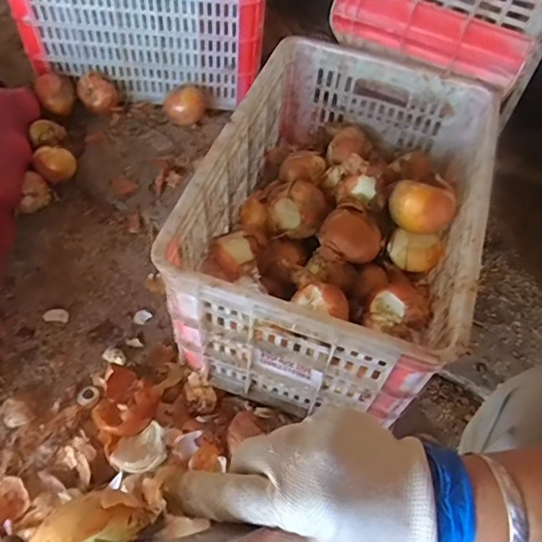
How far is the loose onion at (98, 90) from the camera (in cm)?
110.2
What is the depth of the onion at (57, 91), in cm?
107.4
